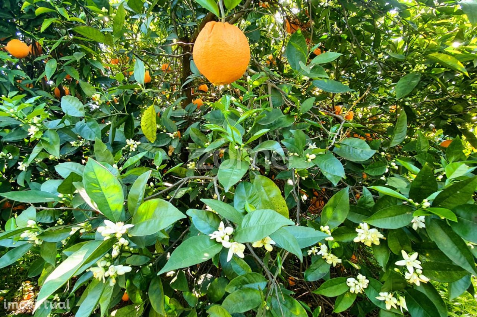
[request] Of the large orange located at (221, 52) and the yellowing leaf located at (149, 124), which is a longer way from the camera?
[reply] The yellowing leaf.
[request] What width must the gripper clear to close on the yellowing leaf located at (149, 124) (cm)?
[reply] 3.0 centimeters.
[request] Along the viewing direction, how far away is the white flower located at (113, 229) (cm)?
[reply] 30.8 centimeters.
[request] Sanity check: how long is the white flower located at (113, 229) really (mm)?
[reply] 40 millimeters.
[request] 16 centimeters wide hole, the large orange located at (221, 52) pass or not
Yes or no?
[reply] Yes.
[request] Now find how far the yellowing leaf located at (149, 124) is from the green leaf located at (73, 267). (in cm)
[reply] 34.1 centimeters.
